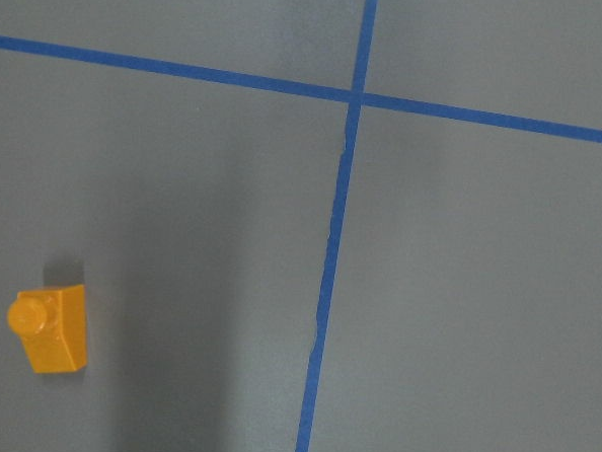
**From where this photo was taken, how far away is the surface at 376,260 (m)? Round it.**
About 0.37 m.

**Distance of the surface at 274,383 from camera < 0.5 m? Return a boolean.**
True

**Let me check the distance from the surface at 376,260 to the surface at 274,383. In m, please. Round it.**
About 0.13 m.

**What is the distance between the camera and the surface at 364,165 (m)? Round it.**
About 0.37 m.

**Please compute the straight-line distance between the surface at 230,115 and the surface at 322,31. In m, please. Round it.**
About 0.10 m.

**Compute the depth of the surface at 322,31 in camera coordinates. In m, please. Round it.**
About 0.38 m.

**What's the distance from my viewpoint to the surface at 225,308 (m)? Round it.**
About 0.37 m.

